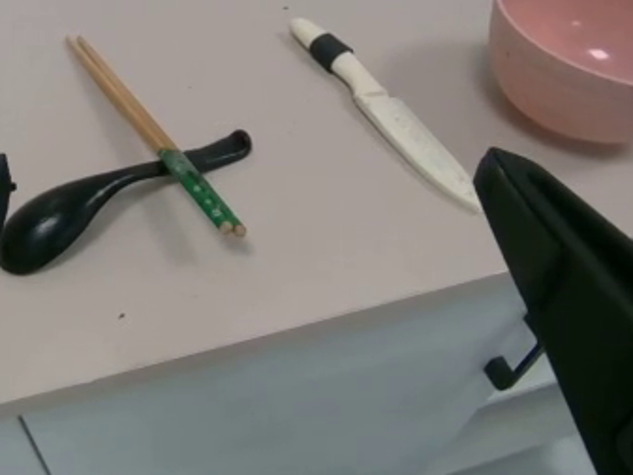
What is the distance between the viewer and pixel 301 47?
1.527 ft

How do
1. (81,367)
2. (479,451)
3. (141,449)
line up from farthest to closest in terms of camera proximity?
(479,451) > (141,449) > (81,367)

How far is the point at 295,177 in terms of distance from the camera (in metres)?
0.371

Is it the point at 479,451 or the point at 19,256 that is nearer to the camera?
the point at 19,256

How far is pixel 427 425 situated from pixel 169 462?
0.257 m

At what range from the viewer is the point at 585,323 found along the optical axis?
0.102 meters

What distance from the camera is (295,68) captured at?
445 mm

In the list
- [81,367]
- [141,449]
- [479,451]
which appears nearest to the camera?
[81,367]

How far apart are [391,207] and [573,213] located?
0.834 feet

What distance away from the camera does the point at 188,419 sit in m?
0.368

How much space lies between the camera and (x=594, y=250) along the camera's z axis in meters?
0.105

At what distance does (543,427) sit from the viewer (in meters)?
0.962

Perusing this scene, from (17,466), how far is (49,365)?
11.7 centimetres

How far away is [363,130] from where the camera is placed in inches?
16.04

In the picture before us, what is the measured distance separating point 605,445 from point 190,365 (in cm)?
21.6

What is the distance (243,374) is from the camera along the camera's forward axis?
0.344 metres

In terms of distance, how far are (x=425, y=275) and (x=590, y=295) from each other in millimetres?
235

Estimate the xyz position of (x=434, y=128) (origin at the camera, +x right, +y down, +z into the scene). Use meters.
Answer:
(0.074, -0.072, 0.418)

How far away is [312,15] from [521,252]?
425mm

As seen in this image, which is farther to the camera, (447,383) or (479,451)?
(479,451)

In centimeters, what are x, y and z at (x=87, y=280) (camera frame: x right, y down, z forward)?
(-11.8, 2.2, 30.0)

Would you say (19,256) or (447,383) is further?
(447,383)

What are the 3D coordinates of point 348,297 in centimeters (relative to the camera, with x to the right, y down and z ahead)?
(1.4, 3.0, 31.8)
